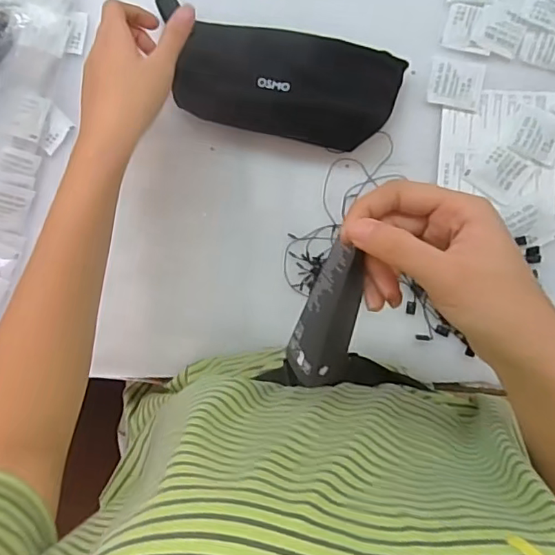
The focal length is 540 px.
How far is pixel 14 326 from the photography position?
0.338 metres

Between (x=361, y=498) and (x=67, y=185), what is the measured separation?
0.256 meters

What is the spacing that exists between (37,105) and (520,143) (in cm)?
41.5

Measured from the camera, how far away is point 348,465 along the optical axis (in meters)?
0.282

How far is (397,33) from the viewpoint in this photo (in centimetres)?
45.0

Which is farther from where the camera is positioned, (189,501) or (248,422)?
(248,422)

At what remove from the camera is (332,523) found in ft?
0.802

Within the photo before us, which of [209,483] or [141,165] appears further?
[141,165]

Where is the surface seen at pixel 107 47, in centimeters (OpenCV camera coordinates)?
(-12.3, -16.6, 36.0)

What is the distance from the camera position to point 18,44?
0.431 m

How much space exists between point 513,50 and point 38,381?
17.23 inches

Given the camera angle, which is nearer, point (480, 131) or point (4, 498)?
point (4, 498)

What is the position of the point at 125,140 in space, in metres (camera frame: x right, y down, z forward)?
(-0.107, -0.096, 0.358)

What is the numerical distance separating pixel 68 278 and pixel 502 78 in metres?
0.374

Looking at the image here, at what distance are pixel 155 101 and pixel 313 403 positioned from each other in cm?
23.2

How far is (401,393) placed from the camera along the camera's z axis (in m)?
0.382

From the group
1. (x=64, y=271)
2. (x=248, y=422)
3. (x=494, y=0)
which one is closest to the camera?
(x=248, y=422)

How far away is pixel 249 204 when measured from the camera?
18.25 inches

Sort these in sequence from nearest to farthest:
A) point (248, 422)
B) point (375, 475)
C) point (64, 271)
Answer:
point (375, 475) → point (248, 422) → point (64, 271)

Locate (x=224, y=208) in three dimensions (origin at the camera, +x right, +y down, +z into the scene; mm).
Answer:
(-49, -63, 468)

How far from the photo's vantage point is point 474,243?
0.278 m

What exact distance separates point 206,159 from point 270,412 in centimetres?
23.0

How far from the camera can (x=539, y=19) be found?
17.07 inches
